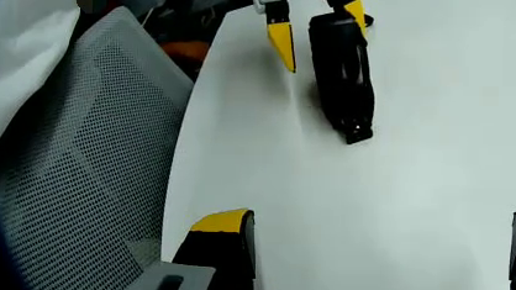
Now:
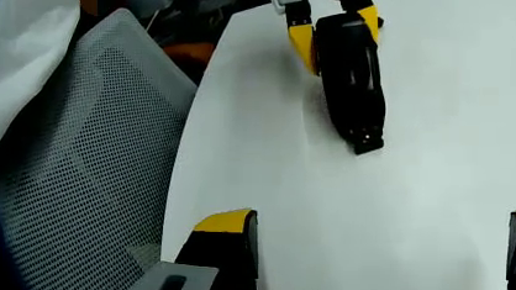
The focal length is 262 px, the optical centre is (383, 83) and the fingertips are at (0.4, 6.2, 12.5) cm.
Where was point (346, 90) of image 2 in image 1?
[337, 84]
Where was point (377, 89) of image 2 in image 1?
[366, 83]
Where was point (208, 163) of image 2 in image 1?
[206, 157]
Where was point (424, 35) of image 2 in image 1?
[413, 33]
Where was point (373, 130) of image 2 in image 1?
[363, 121]
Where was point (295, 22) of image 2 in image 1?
[274, 21]
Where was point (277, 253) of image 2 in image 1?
[273, 253]
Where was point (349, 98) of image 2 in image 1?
[341, 91]
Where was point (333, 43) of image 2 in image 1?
[326, 41]
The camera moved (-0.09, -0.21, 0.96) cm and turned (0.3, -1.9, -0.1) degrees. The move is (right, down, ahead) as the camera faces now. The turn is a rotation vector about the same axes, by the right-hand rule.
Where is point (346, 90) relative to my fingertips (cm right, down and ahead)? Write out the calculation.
In image 1: (337, 84)
Lens distortion: small
Corrected for the turn = (337, 84) rotated by (-0.3, 1.9, 0.1) degrees = (346, 85)
Parallax in y = 85 − 90 = -5 px, too small to triangulate
Depth by eye ≈ 19.4 cm
Right of the camera = (x − centre x) × depth / focal length = (346 − 383) × 19.4 / 262 = -2.7 cm
Down from the camera = (y − centre y) × depth / focal length = (90 − 83) × 19.4 / 262 = 0.5 cm
From the fingertips = (right, down, depth) − fingertips = (-2.7, 0.5, 19.4) − (0.4, 6.2, 12.5) = (-3.1, -5.7, 6.9) cm
Is that point where the fingertips would close? no
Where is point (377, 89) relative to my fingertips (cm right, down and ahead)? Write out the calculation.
In image 1: (366, 83)
Lens distortion: small
Corrected for the turn = (366, 83) rotated by (-0.3, 1.9, 0.1) degrees = (375, 84)
Parallax in y = 84 − 89 = -5 px, too small to triangulate
Depth by eye ≈ 20.3 cm
Right of the camera = (x − centre x) × depth / focal length = (377 − 383) × 20.3 / 262 = -0.5 cm
Down from the camera = (y − centre y) × depth / focal length = (89 − 83) × 20.3 / 262 = 0.5 cm
From the fingertips = (right, down, depth) − fingertips = (-0.5, 0.5, 20.3) − (0.4, 6.2, 12.5) = (-0.9, -5.7, 7.8) cm
Is that point where the fingertips would close? no
